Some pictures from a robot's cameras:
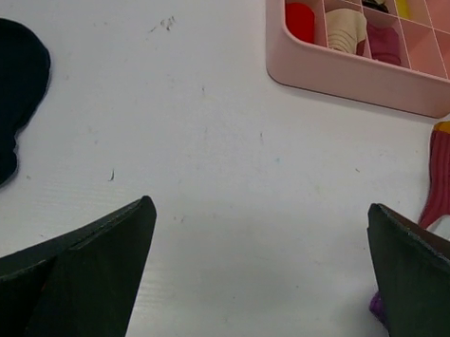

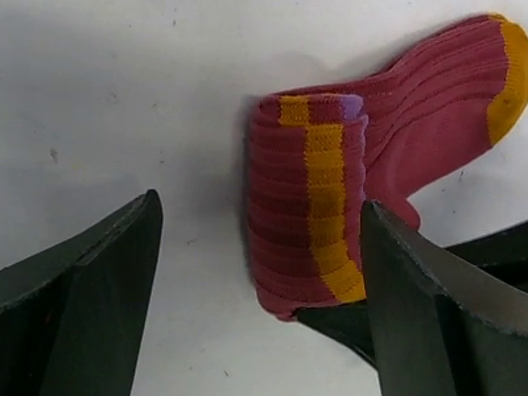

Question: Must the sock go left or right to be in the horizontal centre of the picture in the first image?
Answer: right

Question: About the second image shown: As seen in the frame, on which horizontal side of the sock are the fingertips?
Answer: left

